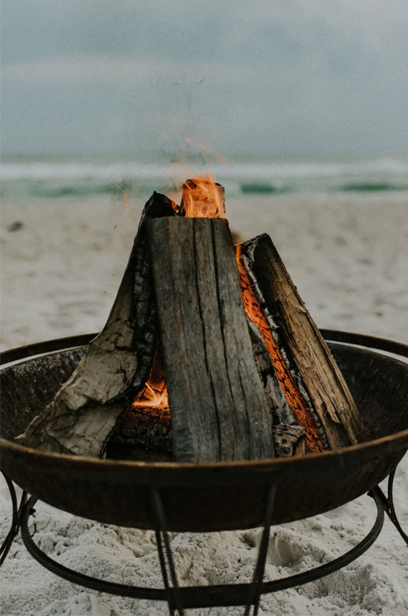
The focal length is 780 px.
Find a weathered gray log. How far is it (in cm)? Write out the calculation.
Location: (107, 361)
Endpoints: (65, 451), (172, 204)
Apparent size = √((172 - 65)² + (451 - 204)²) = 269 px
Real size ≈ 42.0 cm
Distance = focal length · real size / apparent size = 780 · 42.0 / 269 = 121.8 cm
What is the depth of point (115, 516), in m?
1.058
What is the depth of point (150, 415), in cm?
127.3
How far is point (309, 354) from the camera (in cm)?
129.5
